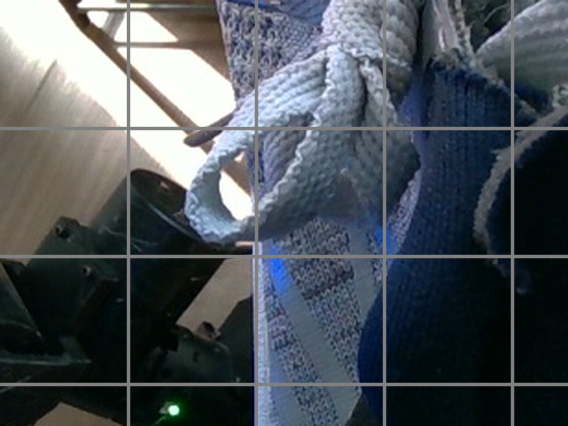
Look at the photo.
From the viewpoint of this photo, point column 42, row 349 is 0.323 metres away.
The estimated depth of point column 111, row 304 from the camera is 0.339 metres.
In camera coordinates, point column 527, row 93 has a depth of 0.067 metres.
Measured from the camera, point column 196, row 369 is 0.390 metres away.
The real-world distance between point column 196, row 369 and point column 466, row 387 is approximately 0.338 metres.
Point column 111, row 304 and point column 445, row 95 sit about 0.292 metres from each other.
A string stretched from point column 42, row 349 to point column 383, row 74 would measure 0.280 metres.
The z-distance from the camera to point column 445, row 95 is 0.065 metres.
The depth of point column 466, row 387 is 0.064 metres.
